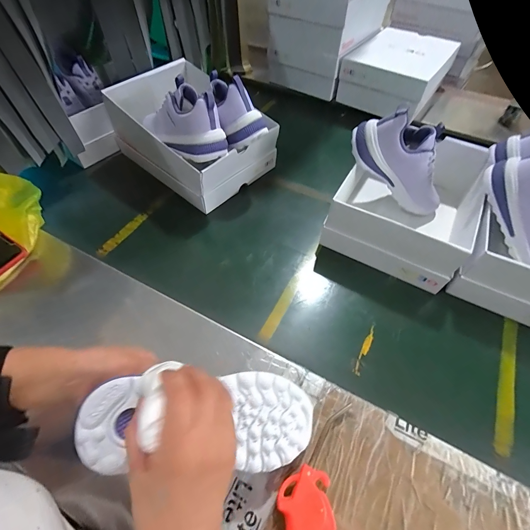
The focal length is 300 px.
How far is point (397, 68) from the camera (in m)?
0.792
